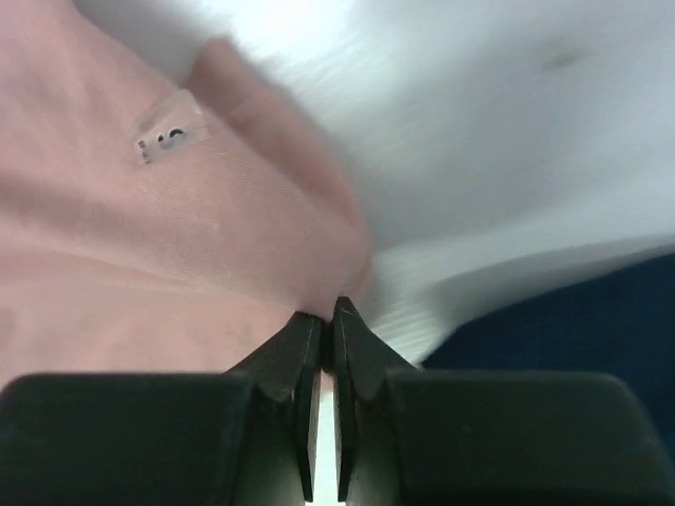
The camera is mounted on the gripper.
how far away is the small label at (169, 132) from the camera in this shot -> 12.1 cm
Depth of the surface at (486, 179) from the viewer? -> 14.7 cm
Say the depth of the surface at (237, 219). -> 13.3 cm
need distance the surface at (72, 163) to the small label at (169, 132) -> 3.5 cm
